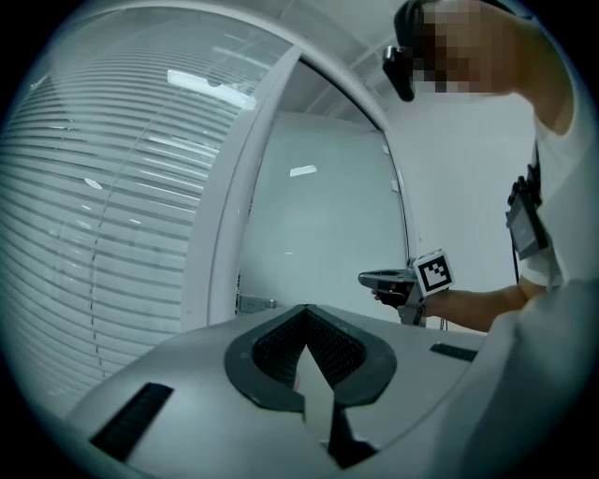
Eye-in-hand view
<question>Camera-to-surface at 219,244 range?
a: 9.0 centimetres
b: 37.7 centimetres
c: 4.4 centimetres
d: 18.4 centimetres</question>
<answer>d</answer>
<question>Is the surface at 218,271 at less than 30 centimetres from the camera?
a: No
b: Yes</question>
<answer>b</answer>
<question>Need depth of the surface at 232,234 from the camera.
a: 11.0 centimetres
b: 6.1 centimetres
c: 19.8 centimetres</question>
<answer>c</answer>
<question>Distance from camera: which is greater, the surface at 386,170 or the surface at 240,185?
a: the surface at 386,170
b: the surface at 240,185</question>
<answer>a</answer>
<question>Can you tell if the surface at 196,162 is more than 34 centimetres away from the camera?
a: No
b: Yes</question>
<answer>a</answer>
